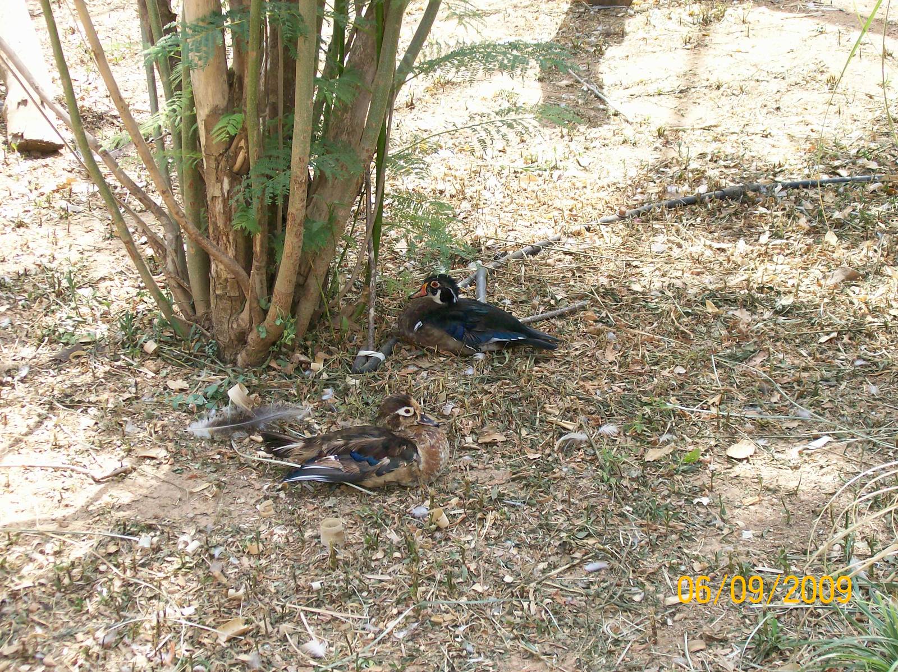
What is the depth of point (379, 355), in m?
4.016
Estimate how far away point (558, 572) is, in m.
3.111
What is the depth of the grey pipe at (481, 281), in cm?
431.0
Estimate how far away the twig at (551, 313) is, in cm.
431.2
